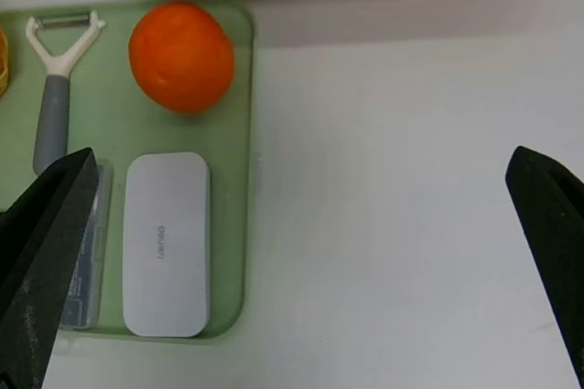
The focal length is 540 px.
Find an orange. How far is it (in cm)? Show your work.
Location: (181, 58)
Edge pixels: (142, 18), (221, 97)
Apparent size = sqrt((221 - 142)^2 + (97 - 18)^2) = 112 px
True size ≈ 7.5 cm
Depth = focal length * true size / apparent size = 540 * 7.5 / 112 = 36.2 cm
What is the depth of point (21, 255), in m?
0.091
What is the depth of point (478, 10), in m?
0.407
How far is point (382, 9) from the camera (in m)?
0.421
